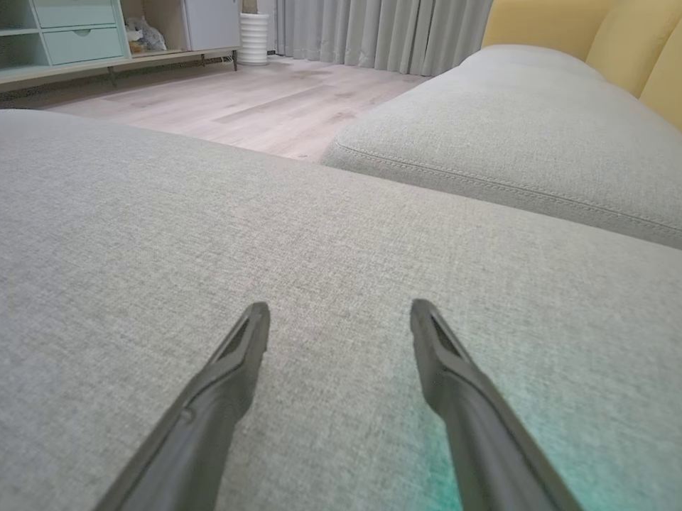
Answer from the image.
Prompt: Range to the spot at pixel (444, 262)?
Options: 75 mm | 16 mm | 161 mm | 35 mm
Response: 161 mm

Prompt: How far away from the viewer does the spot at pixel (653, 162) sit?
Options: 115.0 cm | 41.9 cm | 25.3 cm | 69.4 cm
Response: 41.9 cm

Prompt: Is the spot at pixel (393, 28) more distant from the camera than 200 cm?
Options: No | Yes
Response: Yes

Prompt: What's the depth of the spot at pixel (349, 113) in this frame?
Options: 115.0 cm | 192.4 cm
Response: 192.4 cm

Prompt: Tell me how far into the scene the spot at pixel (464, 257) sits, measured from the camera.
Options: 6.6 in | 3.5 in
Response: 6.6 in

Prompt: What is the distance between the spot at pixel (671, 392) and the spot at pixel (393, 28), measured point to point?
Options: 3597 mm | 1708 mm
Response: 3597 mm

